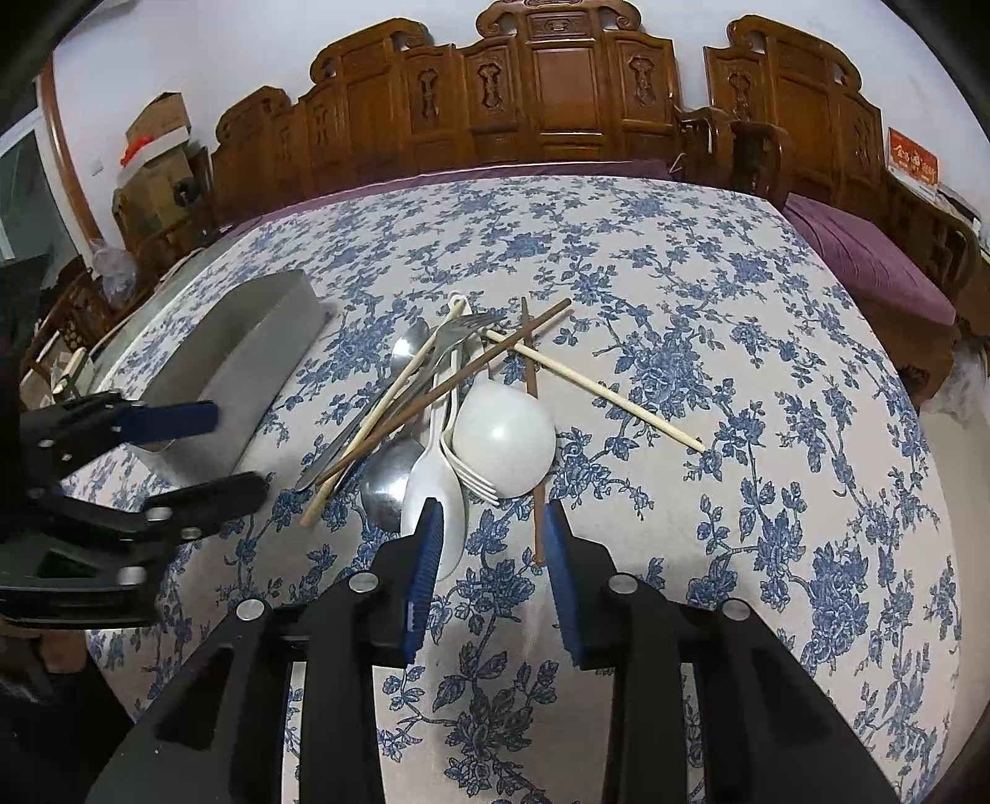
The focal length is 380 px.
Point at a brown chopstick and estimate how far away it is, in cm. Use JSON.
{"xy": [417, 406], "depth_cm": 22.0}
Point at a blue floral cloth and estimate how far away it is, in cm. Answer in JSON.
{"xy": [809, 512], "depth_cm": 14.6}
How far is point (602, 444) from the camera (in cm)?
19.9
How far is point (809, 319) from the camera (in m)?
0.24
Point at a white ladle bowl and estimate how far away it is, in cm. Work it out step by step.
Location: (503, 431)
Edge pixels: (472, 468), (539, 401)
Size in pixels = sqrt((539 - 472)**2 + (468 - 401)**2) = 95 px
Physical size ~ 4.9 cm
Depth = focal length * physical size / size in pixels = 380 * 4.9 / 95 = 19.6 cm
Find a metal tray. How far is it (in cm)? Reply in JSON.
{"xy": [245, 347], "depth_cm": 23.4}
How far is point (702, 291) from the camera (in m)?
0.28
